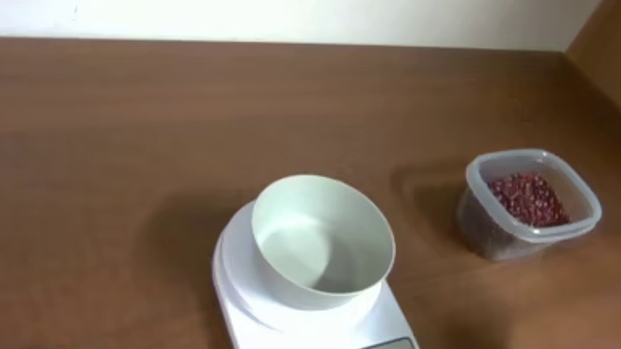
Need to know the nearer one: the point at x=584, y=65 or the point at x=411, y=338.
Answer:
The point at x=411, y=338.
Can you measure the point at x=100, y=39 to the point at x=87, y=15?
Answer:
0.032 m.
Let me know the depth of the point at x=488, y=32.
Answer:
0.930 m.
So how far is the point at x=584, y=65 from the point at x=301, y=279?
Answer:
0.881 m.
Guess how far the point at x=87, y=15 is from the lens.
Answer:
0.613 m.
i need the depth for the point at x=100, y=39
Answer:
0.637 m.
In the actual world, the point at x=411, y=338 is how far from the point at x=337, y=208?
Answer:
0.131 m.
